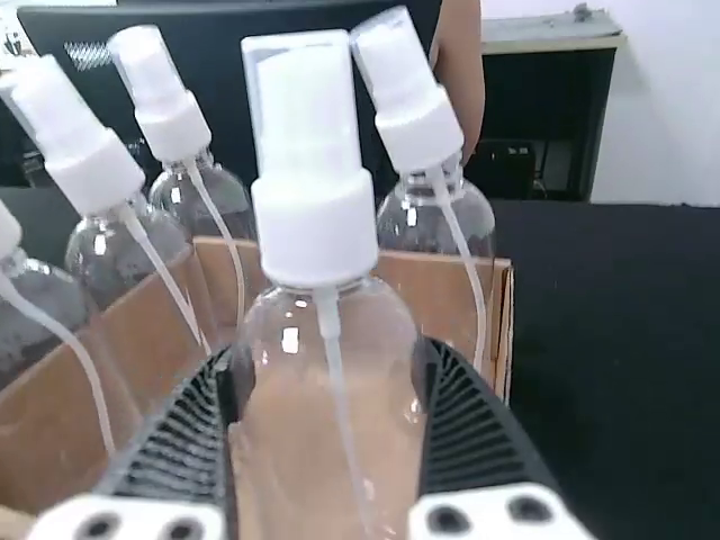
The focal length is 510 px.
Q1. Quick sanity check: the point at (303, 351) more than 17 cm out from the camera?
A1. Nope

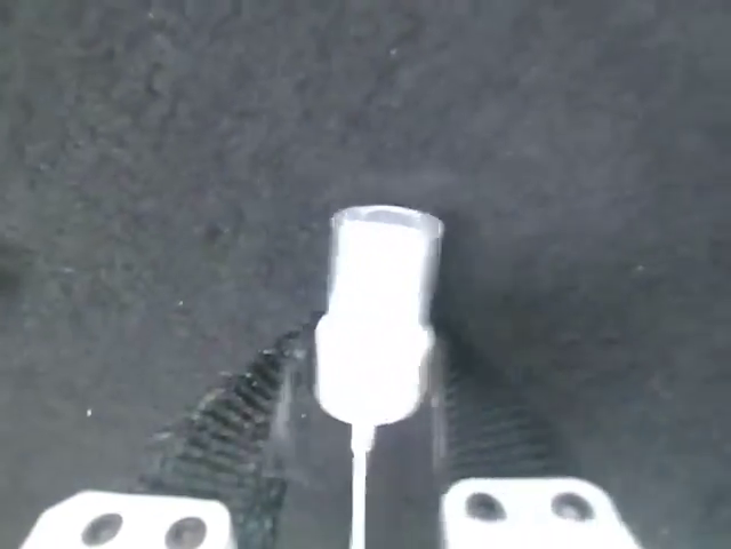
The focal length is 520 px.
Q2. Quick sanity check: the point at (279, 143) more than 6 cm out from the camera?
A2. Yep

